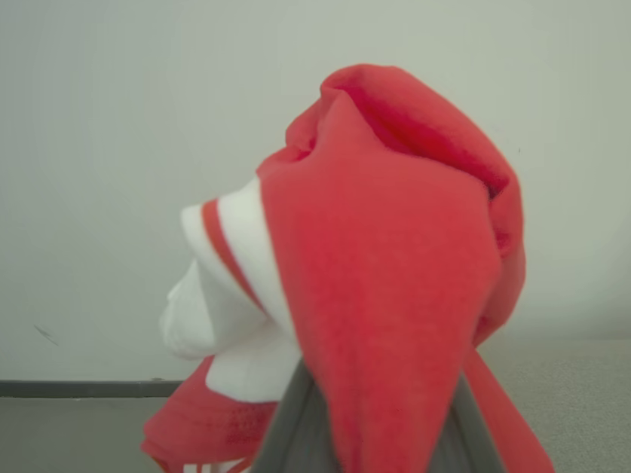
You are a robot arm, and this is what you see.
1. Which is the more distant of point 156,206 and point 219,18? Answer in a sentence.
Point 156,206, it's more distant.
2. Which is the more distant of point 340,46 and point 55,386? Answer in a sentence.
Point 55,386, it's more distant.
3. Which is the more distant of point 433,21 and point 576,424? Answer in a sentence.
Point 433,21, it's more distant.
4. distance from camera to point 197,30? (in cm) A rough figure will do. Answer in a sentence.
It's 55 centimetres away.
